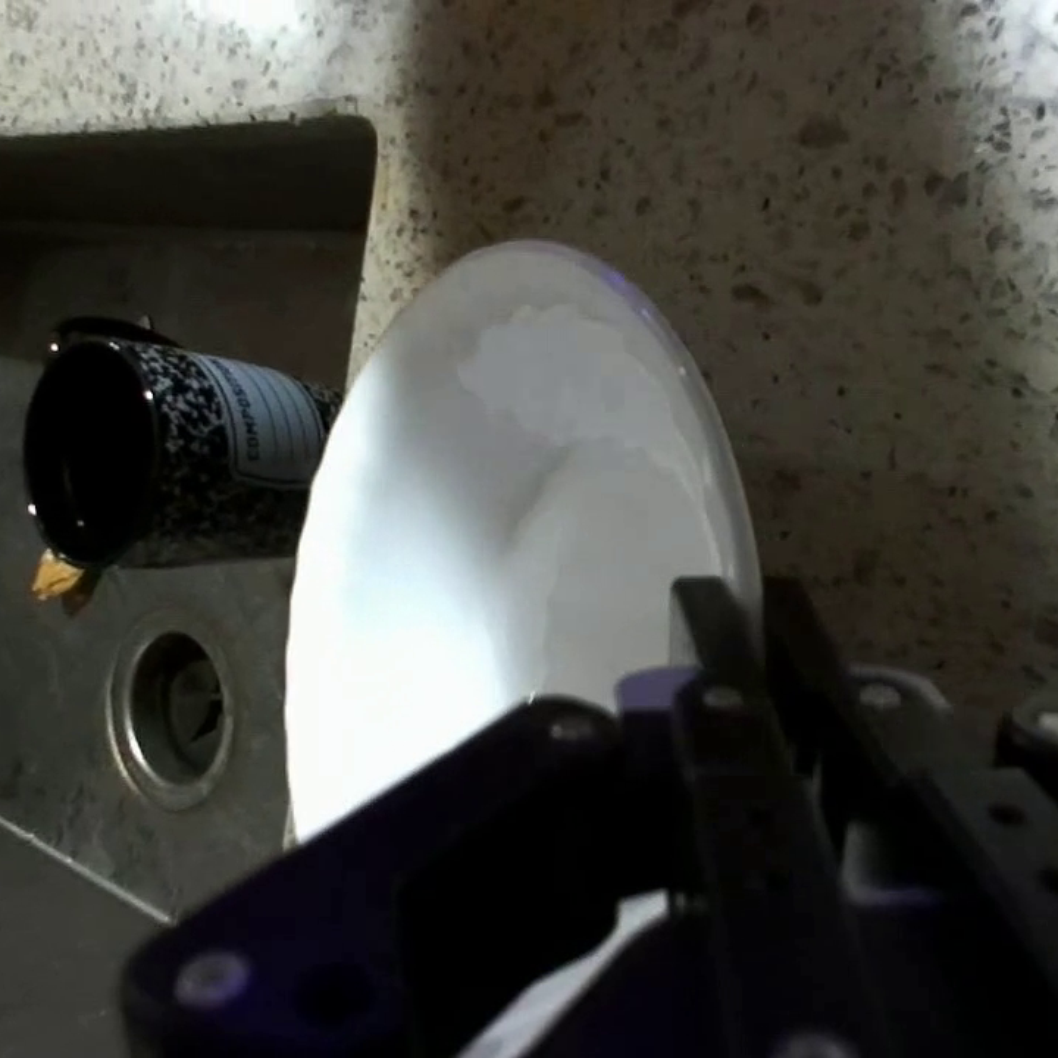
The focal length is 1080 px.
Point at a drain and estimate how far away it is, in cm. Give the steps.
Pixel: (174, 717)
Edges: (171, 622), (171, 808)
Apparent size = 808 - 622 = 186 px
Real size ≈ 10.4 cm
Depth = focal length · real size / apparent size = 1080 · 10.4 / 186 = 60.4 cm
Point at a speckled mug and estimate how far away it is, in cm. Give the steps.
Pixel: (174, 435)
Edges: (136, 566), (200, 352)
Apparent size = √((200 - 136)² + (566 - 352)²) = 223 px
Real size ≈ 8.3 cm
Depth = focal length · real size / apparent size = 1080 · 8.3 / 223 = 40.2 cm
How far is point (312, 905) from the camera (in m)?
0.092
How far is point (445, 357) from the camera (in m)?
0.235
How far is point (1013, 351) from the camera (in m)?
0.222
